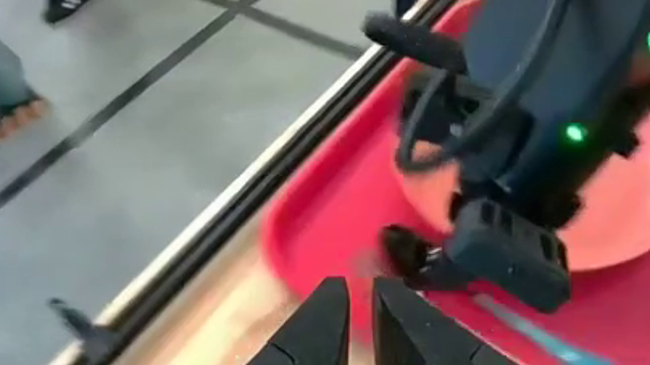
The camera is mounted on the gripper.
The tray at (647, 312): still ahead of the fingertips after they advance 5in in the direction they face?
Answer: Yes.
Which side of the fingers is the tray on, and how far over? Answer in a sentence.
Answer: Lining my fingers up with the tray takes a sideways move of 9.7in to the right.
